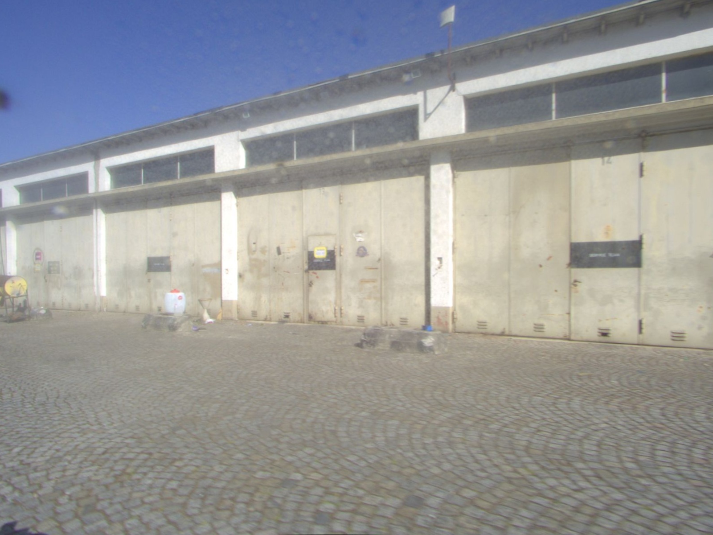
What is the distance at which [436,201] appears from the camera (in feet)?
31.1

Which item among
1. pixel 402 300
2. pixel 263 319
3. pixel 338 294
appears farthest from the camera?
pixel 263 319

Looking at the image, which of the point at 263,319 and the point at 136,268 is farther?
the point at 136,268

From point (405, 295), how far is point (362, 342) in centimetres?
252

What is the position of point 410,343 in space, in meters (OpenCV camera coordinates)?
(0.88, 1.20, 7.28)

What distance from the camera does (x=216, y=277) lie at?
12459 millimetres

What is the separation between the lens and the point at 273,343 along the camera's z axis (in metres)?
8.30

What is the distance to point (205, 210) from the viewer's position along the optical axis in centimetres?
1267

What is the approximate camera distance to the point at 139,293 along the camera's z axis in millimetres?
13969

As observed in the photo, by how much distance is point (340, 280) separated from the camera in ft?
35.0

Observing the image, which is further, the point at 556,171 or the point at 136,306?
the point at 136,306

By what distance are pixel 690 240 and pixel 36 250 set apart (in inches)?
808

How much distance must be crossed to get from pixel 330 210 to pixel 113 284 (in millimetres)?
8837

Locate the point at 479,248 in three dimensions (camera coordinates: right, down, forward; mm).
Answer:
(2529, -380, 9217)

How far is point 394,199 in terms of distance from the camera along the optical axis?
10062 millimetres

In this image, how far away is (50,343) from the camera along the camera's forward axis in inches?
331

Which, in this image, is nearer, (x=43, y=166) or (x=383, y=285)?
(x=383, y=285)

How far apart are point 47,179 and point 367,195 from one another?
1381cm

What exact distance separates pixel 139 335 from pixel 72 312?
660 centimetres

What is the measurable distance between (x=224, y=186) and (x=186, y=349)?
18.8ft

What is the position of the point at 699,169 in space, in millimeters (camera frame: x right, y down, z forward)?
(5692, -1563, 7676)

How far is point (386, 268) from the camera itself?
33.2 feet

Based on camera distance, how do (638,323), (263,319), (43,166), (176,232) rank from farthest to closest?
1. (43,166)
2. (176,232)
3. (263,319)
4. (638,323)
